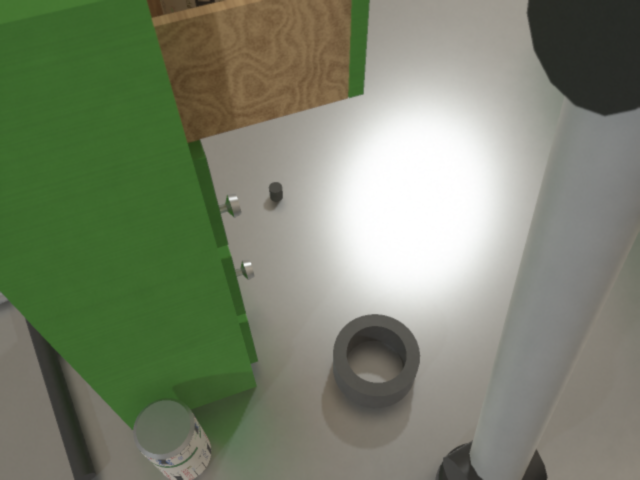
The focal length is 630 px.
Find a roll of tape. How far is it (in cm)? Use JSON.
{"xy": [383, 334], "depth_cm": 83.6}
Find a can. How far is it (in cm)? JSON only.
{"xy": [172, 439], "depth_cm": 67.1}
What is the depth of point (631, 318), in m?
0.872
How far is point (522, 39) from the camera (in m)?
1.175
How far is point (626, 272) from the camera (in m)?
0.911
